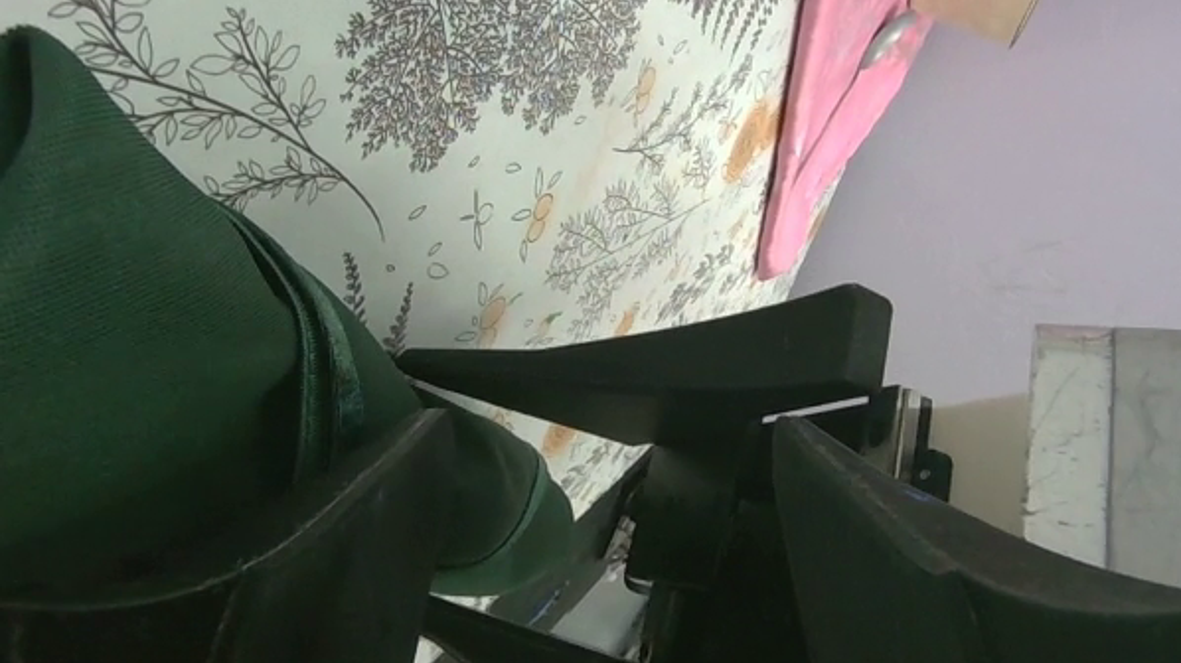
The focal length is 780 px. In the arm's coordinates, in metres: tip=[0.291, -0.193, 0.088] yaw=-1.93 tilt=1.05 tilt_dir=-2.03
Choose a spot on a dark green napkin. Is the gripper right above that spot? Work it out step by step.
Dark green napkin: at (186, 375)
Spot straight below the gripper: (333, 283)
Gap right in the picture ≈ -0.042 m
Gap up in the picture ≈ 0.045 m (measured parallel to the ground, though from here the point appears below the landing spot)
Picture right, in the arm's axes = (cos(yaw), sin(yaw)) = (cos(-1.93), sin(-1.93)) = (-0.352, -0.936)
Picture up, in the arm's axes = (-sin(yaw), cos(yaw)) = (0.936, -0.352)
Move = gap right × picture right + gap up × picture up = -0.042 × (-0.352, -0.936) + 0.045 × (0.936, -0.352) = (0.057, 0.023) m
New position = tip + move = (0.291, -0.193) + (0.057, 0.023) = (0.348, -0.170) m
Distance to move = √(0.057² + 0.023²) = 0.061 m
Lined up (within 0.02 m)? 0.061 ≥ 0.02, so no
